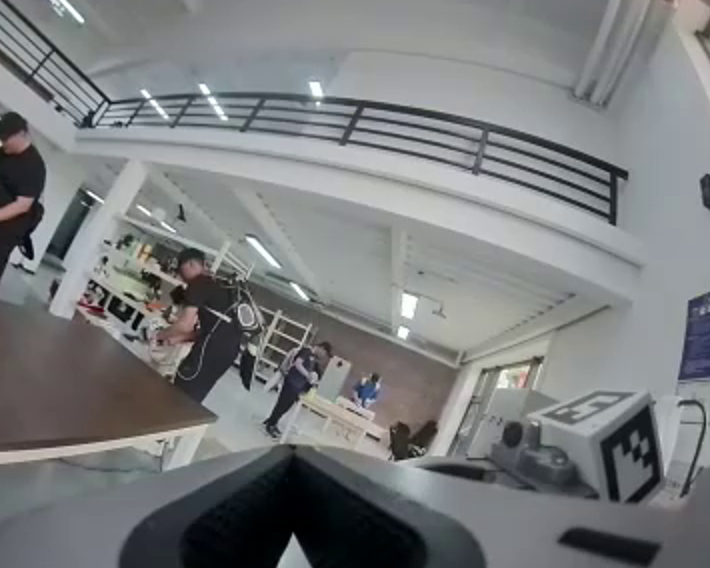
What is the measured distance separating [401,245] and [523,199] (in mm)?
1159

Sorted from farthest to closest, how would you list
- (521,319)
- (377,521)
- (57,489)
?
1. (521,319)
2. (57,489)
3. (377,521)

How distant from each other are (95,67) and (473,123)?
26.990 ft

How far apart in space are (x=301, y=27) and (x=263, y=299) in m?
4.974

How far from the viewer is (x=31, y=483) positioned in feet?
2.308

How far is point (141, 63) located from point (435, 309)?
733.2cm

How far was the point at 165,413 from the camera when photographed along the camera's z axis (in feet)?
2.403

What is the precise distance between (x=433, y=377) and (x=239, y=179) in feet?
16.937

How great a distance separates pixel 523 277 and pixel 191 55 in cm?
637.8

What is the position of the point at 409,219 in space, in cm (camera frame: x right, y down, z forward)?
(41.3, -48.8, 230.0)

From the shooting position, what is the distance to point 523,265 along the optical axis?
89.15 inches

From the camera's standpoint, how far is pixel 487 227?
2.208 metres

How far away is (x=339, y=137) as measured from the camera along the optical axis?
286.1cm

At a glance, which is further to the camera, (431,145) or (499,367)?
(499,367)

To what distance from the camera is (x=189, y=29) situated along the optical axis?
408.1cm

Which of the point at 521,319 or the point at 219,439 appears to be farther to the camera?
the point at 521,319

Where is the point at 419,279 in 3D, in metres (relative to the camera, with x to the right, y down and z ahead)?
(0.849, -0.067, 4.073)

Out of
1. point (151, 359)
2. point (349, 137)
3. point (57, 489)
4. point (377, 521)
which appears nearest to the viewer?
point (377, 521)

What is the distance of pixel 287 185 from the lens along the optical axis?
248.0 centimetres

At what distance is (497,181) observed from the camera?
2.501m

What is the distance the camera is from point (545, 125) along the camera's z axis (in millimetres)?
2689

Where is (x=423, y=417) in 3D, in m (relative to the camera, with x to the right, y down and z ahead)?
(1.416, 2.611, 5.801)

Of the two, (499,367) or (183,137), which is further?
(499,367)
